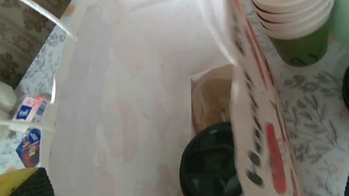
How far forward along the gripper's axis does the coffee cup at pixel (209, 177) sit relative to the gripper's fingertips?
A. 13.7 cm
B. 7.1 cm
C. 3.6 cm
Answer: A.
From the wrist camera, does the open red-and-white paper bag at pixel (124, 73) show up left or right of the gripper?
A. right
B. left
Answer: B.
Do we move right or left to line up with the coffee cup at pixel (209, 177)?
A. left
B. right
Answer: B.
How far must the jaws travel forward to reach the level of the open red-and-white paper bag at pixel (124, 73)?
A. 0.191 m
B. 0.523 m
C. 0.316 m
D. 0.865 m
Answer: A.
